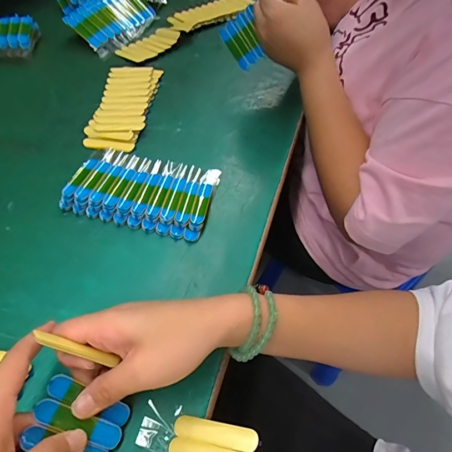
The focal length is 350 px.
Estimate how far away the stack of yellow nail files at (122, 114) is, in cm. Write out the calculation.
Edge pixels: (140, 66), (104, 150)
Physical size ≈ 12.4 cm
Size in pixels = √((140 - 104)² + (150 - 66)²) = 91 px
Depth = focal length · physical size / size in pixels = 350 · 12.4 / 91 = 47.7 cm
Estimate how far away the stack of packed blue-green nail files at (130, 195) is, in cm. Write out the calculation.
Edge pixels: (71, 177), (209, 207)
Physical size ≈ 15.7 cm
Size in pixels = √((209 - 71)² + (207 - 177)²) = 141 px
Depth = focal length · physical size / size in pixels = 350 · 15.7 / 141 = 39.0 cm
